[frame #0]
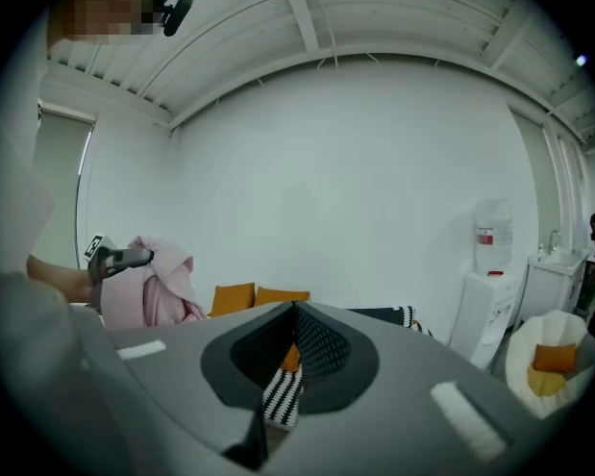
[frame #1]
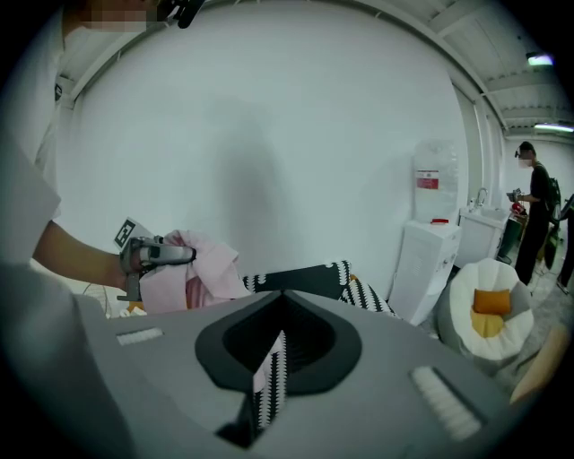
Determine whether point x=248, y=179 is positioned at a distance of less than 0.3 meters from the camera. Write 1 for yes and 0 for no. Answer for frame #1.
0
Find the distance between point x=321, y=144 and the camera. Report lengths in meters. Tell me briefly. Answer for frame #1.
Approximately 0.612 meters.
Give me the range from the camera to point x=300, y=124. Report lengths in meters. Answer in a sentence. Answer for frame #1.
It's about 0.578 meters away.
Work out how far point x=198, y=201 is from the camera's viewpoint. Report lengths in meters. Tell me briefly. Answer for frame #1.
Close to 0.666 meters.
